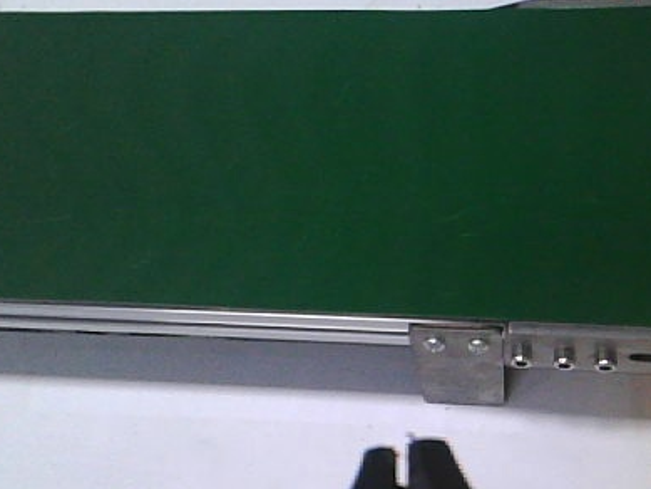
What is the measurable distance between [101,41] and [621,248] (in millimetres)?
243

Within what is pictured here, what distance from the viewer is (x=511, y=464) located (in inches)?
12.56

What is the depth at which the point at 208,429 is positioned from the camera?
0.352 meters

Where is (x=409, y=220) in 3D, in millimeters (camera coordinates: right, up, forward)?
(31, 9, 303)

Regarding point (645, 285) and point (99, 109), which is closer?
point (645, 285)

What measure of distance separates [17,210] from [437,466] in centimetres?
27.6

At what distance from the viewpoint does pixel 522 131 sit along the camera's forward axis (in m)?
0.315

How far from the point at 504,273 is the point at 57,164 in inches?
7.33

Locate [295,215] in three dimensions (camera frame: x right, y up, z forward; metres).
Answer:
(-0.011, 0.011, 0.313)

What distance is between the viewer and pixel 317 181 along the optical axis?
0.320 meters

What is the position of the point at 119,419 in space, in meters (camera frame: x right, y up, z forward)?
(-0.088, -0.075, 0.362)

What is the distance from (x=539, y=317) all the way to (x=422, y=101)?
0.349 feet

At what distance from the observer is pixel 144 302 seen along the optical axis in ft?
0.998

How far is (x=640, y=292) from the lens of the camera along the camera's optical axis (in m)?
0.271

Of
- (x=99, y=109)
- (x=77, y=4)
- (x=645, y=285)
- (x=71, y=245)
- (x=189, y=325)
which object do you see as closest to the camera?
(x=645, y=285)

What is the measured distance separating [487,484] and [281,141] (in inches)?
6.24

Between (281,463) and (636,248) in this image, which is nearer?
(636,248)

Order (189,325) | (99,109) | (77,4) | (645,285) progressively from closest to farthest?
(645,285), (189,325), (99,109), (77,4)

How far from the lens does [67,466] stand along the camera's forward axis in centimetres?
35.6

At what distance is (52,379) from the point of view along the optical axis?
0.379 meters

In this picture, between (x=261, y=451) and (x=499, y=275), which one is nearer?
(x=499, y=275)

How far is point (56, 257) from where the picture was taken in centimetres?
32.3

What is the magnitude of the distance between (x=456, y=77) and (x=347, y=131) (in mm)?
50
